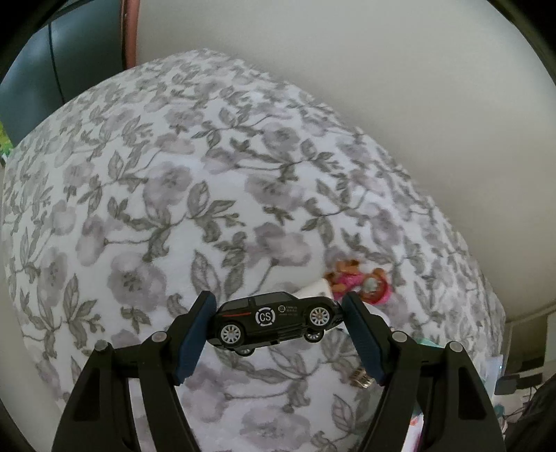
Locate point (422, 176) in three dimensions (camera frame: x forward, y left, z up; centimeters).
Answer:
(38.2, -32.3, 13.9)

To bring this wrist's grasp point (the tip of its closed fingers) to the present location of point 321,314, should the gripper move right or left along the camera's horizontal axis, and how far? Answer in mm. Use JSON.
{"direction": "right", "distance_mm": 22}

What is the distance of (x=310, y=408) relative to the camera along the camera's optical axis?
16.8 centimetres

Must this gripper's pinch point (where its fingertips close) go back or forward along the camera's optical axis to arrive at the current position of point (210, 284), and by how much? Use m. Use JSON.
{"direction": "forward", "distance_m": 0.069}

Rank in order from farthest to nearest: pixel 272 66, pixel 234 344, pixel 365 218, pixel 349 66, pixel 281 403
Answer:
pixel 272 66 → pixel 349 66 → pixel 365 218 → pixel 281 403 → pixel 234 344

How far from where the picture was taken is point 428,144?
0.335 meters

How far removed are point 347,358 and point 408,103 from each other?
1.527 feet

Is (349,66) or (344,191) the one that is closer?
(344,191)

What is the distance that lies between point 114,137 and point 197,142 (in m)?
0.151

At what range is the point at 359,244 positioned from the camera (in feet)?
0.864

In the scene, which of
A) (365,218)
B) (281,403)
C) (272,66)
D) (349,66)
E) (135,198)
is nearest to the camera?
(281,403)

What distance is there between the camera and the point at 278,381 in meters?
0.176

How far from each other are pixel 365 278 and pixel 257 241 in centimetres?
12.6

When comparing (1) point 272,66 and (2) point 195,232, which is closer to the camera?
(2) point 195,232

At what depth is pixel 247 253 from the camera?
0.223 m

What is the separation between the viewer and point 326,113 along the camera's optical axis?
387mm

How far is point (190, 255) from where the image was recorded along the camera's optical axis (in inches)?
8.10

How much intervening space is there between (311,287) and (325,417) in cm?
15.1

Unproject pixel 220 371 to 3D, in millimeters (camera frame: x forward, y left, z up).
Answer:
(167, 53, -124)

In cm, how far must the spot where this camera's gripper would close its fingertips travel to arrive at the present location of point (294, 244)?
11.6

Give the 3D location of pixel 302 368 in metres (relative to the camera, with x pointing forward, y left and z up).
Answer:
(0.187, -0.026, -0.130)

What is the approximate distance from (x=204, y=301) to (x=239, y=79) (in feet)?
1.577

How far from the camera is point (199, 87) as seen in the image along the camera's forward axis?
0.335 metres

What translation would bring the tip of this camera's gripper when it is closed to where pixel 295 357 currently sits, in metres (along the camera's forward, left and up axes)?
(0.059, -0.018, -0.083)

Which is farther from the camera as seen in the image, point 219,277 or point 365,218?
point 365,218

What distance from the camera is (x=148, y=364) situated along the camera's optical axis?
0.185 feet

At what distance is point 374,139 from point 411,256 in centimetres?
28.2
